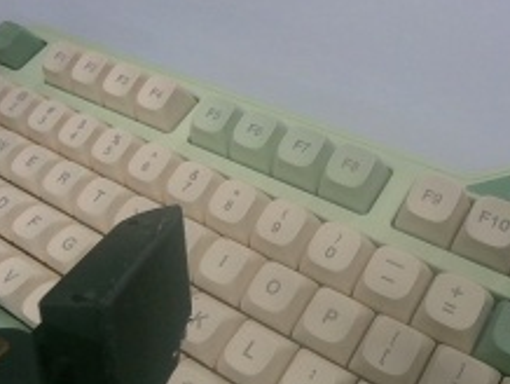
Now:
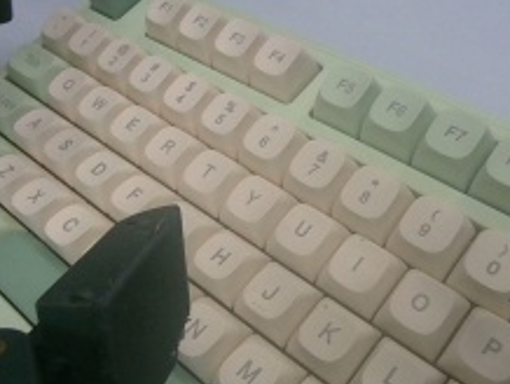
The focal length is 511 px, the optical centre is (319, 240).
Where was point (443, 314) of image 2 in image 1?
[292, 294]
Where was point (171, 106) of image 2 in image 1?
[66, 142]
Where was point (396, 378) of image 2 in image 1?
[254, 349]
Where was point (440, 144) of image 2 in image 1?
[290, 155]
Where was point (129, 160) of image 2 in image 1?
[30, 193]
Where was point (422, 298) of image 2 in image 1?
[275, 283]
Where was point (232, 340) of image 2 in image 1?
hidden
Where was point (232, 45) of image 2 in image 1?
[118, 86]
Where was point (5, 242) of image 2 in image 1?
out of view
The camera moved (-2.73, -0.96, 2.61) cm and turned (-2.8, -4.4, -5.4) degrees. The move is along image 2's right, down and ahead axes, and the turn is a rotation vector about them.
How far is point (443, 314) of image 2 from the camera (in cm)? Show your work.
In image 1: (292, 294)
Lens distortion: small
Without the rotation = (292, 294) rotated by (2.8, 4.4, 5.4) degrees = (327, 268)
Parallax in x = 327 − 443 = -116 px
Pixels from centre = 327 − 319 = 8 px
Depth = (focal length × move right − pixels from centre × move ahead) / parallax = (511 × (-2.73) − 8 × 2.61) / (-116) = (-1395.03 − 20.88) / (-116) = -1415.91 / (-116) = 12.2 cm
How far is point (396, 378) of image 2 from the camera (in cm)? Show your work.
In image 1: (254, 349)
Lens distortion: small
Without the rotation = (254, 349) rotated by (2.8, 4.4, 5.4) degrees = (285, 318)
Parallax in x = 285 − 396 = -111 px
Pixels from centre = 285 − 319 = -34 px
Depth = (focal length × move right − pixels from centre × move ahead) / parallax = (511 × (-2.73) − (-34) × 2.61) / (-111) = (-1395.03 − (-88.74)) / (-111) = -1306.29 / (-111) = 11.8 cm
